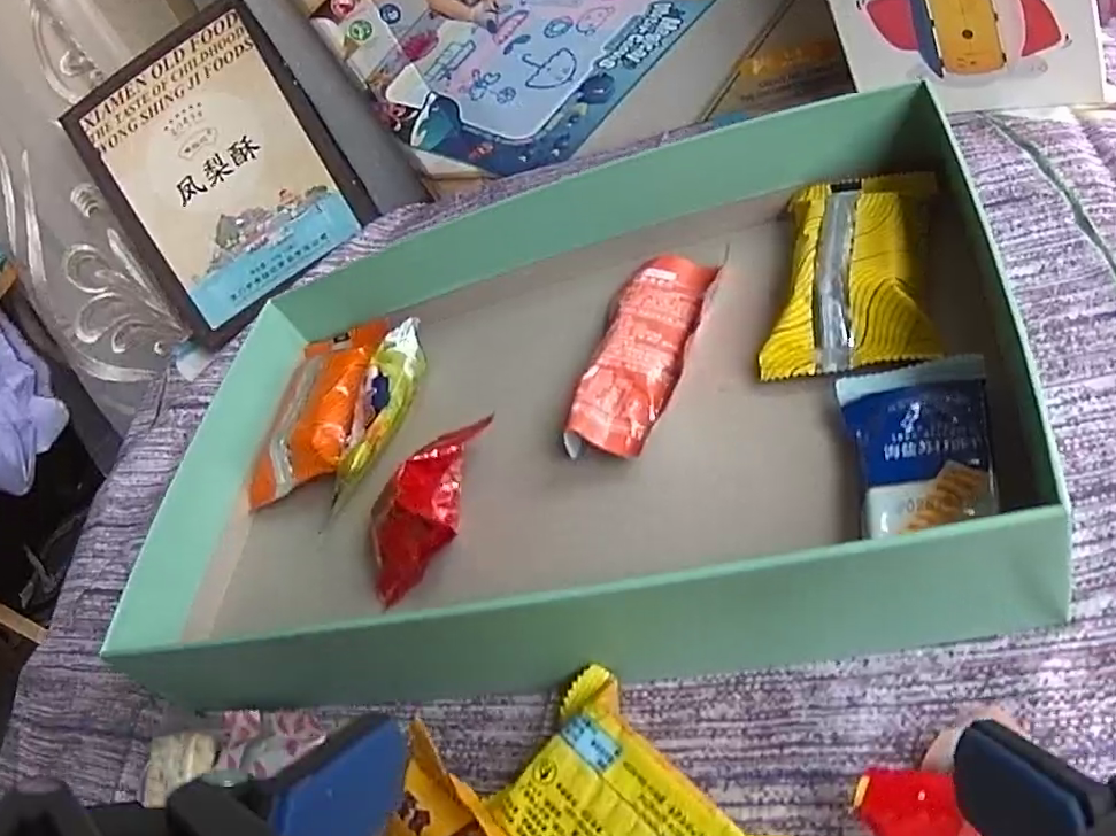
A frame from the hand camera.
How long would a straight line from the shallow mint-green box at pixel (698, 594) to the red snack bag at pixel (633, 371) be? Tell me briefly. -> They're about 14.3 cm apart.
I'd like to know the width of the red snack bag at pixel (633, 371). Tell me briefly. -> About 3.5 cm, judging by the image.
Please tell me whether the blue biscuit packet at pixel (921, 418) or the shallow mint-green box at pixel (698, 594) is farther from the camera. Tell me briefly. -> the blue biscuit packet
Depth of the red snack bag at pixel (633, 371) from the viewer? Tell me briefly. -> Maybe 34.3 cm.
